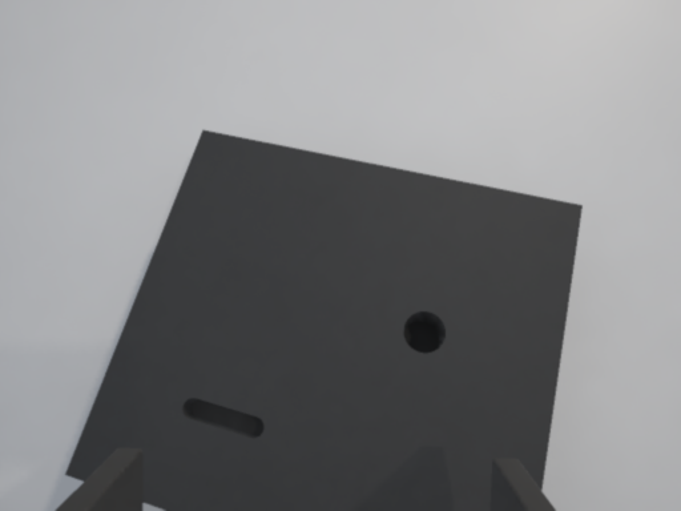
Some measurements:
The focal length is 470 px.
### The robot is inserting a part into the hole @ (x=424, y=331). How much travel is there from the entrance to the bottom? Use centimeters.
Approx. 1.8 cm.

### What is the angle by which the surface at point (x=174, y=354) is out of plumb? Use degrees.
Approx. 90°.

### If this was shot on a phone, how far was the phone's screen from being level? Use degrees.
Approx. 18°.

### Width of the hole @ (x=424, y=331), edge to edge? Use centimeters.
Approx. 1.2 cm.

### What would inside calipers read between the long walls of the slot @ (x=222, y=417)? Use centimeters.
Approx. 0.6 cm.

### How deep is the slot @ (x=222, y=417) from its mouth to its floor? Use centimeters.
Approx. 0.7 cm.

